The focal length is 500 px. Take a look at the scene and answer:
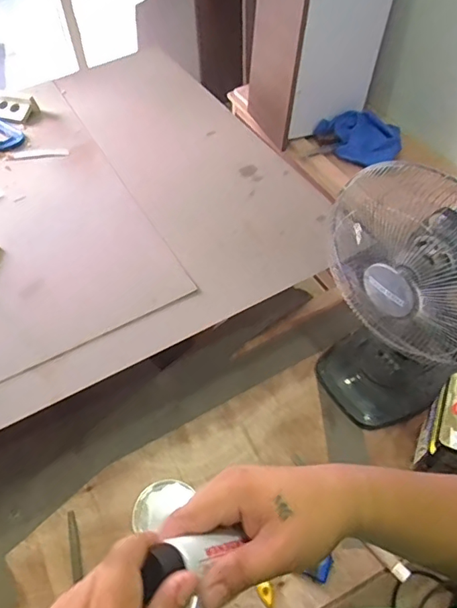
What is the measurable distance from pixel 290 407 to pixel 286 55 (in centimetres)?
104.2

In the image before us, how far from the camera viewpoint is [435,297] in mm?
823

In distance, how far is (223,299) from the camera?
1.091 metres

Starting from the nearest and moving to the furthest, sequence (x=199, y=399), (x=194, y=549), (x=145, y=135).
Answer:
(x=194, y=549), (x=199, y=399), (x=145, y=135)

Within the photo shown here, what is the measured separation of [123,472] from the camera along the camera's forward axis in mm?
1128

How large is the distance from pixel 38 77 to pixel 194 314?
66.63 inches

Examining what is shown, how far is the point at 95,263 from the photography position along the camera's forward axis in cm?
117.4

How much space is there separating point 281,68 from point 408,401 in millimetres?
1059

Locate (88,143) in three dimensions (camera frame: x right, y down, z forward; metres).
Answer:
(-0.411, -0.470, 1.441)

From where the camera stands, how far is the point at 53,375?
1026mm

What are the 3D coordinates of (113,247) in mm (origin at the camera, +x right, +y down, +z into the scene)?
(-278, -138, 1195)

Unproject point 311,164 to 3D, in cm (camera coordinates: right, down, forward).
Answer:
(27.3, -46.0, 165.7)

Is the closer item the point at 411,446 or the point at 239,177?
the point at 411,446

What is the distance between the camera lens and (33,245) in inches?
47.94

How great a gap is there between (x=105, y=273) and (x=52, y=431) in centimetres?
39.5

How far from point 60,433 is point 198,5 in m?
1.816

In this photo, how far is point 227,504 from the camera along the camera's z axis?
33.2 cm

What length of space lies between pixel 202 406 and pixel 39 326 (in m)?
0.430

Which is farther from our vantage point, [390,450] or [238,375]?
[238,375]

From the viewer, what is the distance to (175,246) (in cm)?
117.2

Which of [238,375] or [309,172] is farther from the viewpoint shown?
[309,172]

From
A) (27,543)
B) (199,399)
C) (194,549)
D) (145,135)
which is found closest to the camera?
(194,549)

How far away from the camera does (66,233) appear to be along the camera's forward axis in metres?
1.241
